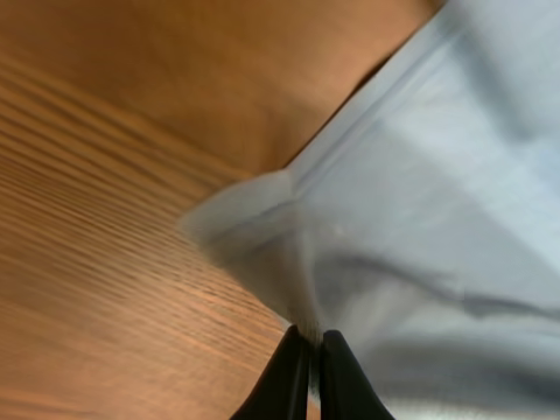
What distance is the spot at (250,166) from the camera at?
17.3 centimeters

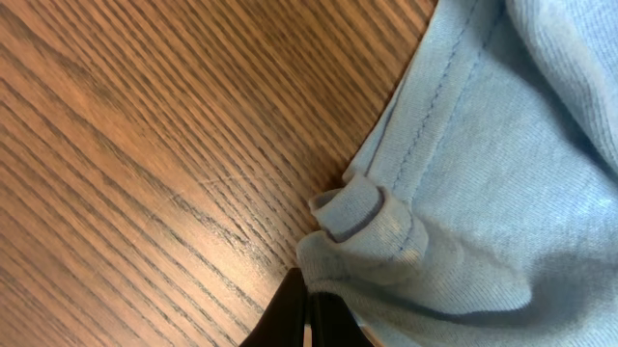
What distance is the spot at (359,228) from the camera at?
9.5 centimeters

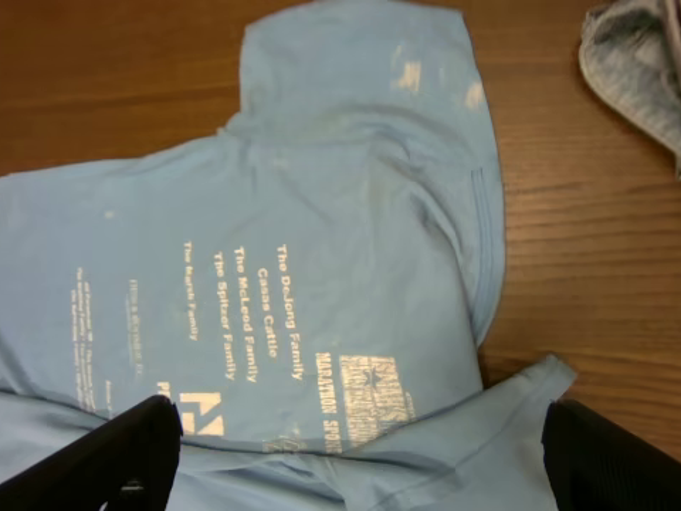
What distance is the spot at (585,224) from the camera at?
32.0 centimeters

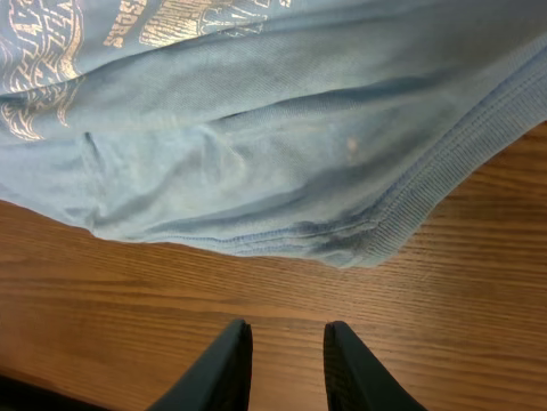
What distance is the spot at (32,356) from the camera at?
39.3 centimeters

